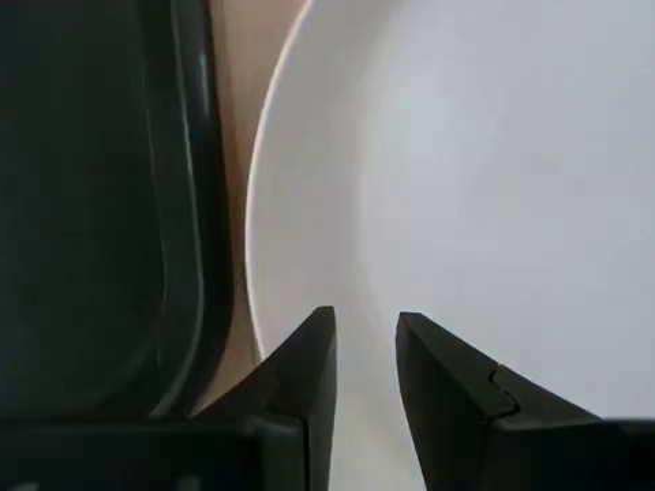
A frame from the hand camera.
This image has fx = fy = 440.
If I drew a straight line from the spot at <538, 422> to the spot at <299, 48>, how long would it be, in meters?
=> approx 0.118 m
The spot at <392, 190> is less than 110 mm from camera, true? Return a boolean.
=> False
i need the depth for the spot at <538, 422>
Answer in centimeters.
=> The spot at <538, 422> sits about 5.6 cm away.
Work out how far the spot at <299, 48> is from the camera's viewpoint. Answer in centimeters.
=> 13.4 cm, roughly.
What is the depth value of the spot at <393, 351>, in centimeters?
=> About 17.5 cm from the camera.
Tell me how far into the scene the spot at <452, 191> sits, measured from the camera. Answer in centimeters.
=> Around 17.0 cm.
